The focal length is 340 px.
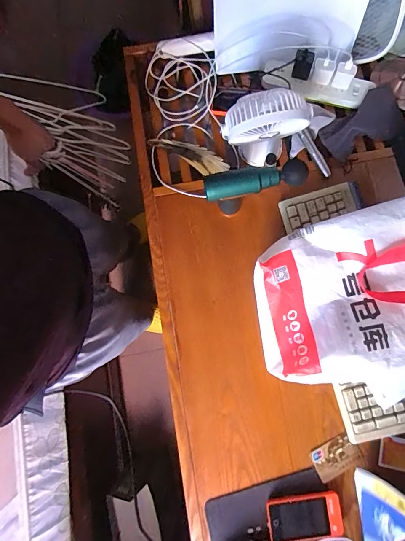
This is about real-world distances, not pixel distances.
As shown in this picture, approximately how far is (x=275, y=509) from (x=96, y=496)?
693 millimetres

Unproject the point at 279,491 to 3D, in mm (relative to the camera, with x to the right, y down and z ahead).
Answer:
(142, 388, 618)

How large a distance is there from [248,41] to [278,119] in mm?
291

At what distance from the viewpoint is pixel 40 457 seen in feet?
2.799

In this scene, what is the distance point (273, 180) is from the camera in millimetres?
572

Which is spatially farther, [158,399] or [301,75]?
[158,399]

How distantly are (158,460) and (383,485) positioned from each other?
88.0cm

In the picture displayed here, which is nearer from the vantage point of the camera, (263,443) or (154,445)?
(263,443)

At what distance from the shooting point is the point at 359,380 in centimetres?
58.7

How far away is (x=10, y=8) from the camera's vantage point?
175.9cm

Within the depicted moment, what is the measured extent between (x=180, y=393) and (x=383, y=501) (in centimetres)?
38.0

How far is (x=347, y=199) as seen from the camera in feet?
2.073

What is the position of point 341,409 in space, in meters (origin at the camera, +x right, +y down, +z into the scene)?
(0.255, 0.249, 0.608)

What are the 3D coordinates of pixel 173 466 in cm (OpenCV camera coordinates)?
(-8.9, 66.9, 124.0)

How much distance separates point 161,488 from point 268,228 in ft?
3.204

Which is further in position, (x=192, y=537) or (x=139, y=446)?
(x=139, y=446)

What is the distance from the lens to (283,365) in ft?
1.959

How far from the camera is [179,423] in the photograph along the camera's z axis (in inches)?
25.62

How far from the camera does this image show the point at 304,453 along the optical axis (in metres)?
0.617

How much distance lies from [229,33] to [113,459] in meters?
1.263

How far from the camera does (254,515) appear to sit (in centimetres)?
62.1

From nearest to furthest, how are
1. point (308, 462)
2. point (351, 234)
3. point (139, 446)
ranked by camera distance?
point (351, 234) → point (308, 462) → point (139, 446)

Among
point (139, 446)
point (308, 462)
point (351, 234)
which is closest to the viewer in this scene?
point (351, 234)
